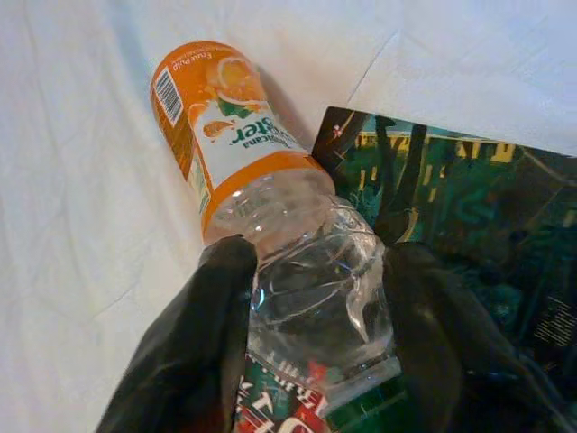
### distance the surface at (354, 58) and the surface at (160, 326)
I get 0.16 m.

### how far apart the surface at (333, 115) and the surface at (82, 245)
Roughly 0.21 m in a straight line.

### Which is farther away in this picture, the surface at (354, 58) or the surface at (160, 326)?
The surface at (354, 58) is farther.

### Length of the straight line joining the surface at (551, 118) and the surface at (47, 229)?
Looks like 0.35 m.

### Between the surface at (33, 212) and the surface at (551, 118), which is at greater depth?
That would be the surface at (33, 212).

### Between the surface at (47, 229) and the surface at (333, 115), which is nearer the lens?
The surface at (333, 115) is closer.

